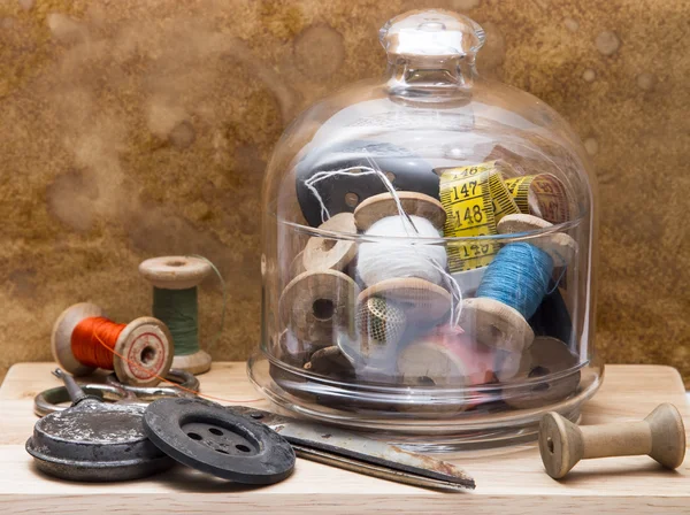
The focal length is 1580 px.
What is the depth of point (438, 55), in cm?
58.4
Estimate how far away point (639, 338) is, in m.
0.672
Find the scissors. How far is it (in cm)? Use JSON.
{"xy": [290, 429], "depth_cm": 55.2}
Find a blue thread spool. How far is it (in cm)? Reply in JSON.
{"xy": [515, 285], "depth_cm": 54.3}
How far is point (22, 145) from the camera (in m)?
0.652
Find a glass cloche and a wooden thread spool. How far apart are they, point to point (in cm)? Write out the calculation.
Glass cloche: pixel (428, 252), depth: about 54.4 cm
Wooden thread spool: pixel (612, 440), depth: about 52.7 cm
Difference across the image: about 8.7 cm
Depth difference = 54.4 - 52.7 = 1.7 cm
Distance = sqrt(difference across the image^2 + depth difference^2) = sqrt(8.7^2 + 1.7^2) = 8.9 cm
